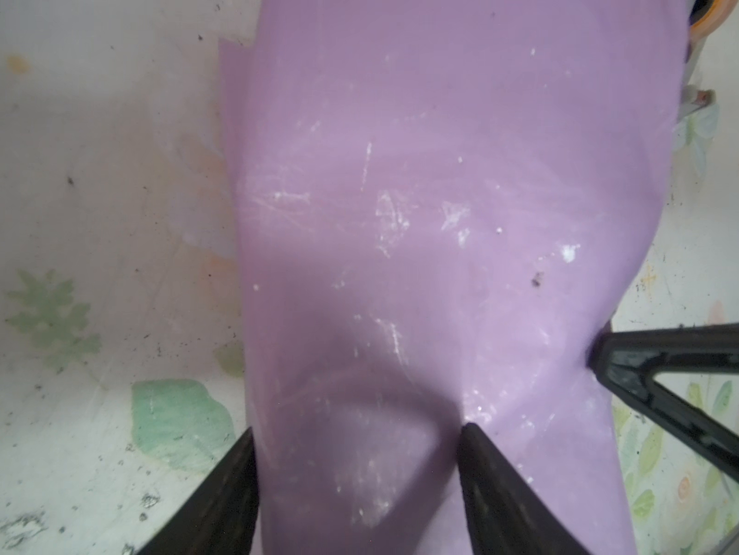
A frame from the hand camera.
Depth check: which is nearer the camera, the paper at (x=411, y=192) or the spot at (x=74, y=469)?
The paper at (x=411, y=192)
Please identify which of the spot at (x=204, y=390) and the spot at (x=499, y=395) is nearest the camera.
The spot at (x=499, y=395)
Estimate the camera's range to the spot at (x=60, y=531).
About 0.114 m
